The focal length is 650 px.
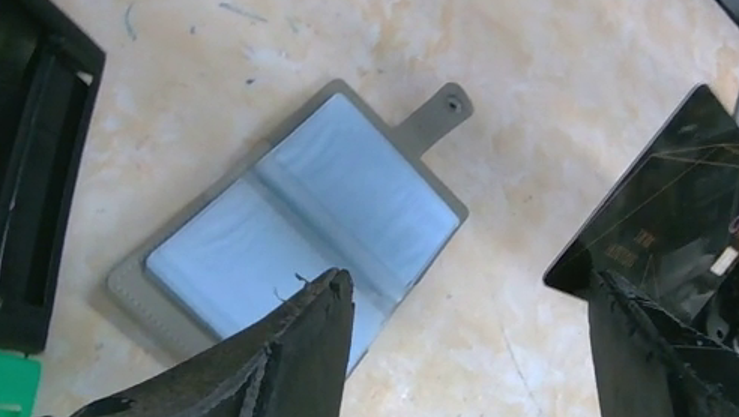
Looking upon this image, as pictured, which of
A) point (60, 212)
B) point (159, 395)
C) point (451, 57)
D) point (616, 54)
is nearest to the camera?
point (159, 395)

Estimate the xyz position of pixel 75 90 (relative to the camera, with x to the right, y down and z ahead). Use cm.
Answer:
(-10.9, -4.5, 26.2)

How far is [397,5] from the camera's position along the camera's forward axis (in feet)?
1.288

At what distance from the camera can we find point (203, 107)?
1.048ft

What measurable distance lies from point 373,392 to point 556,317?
12.7 cm

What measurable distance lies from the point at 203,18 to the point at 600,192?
0.267 m

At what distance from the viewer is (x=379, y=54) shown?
1.231 feet

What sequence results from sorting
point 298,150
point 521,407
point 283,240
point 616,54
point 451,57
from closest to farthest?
point 283,240 → point 298,150 → point 521,407 → point 451,57 → point 616,54

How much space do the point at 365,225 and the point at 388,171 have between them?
0.111 ft

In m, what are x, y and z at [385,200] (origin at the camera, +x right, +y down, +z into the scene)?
(0.009, -0.004, 0.336)

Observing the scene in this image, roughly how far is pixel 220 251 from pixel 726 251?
199 millimetres

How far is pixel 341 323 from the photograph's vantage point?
0.137 metres

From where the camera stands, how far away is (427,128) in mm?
373

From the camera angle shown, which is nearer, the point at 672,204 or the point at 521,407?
the point at 672,204

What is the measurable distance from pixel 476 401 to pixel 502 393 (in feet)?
0.057

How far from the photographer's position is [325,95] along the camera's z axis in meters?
0.351

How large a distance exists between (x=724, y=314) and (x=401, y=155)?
0.873ft

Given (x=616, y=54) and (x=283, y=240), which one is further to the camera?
(x=616, y=54)

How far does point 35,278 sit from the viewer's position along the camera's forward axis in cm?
23.6

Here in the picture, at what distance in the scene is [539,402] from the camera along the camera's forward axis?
35.3 cm

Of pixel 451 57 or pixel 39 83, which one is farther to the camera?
pixel 451 57

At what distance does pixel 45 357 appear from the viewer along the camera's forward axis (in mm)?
263

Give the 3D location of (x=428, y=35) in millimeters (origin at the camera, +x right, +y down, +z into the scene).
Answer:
(37, -106, 396)
